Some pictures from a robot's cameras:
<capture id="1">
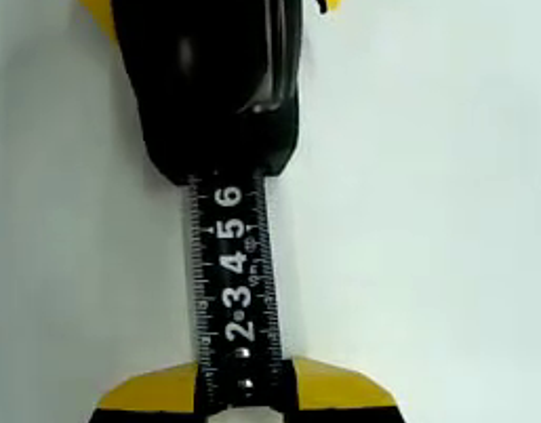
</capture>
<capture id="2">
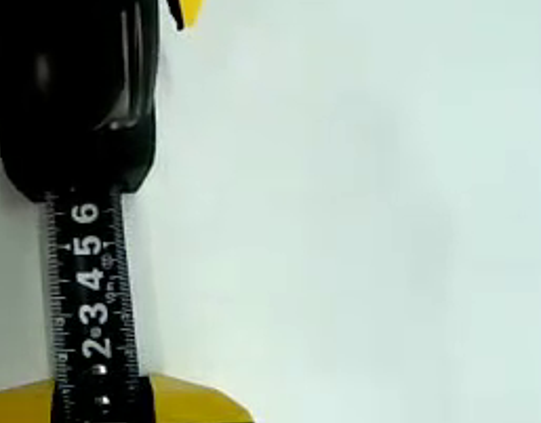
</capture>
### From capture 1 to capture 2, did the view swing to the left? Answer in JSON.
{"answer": "no"}

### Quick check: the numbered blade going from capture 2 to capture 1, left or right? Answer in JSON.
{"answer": "right"}

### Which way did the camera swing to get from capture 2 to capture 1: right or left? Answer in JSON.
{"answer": "left"}

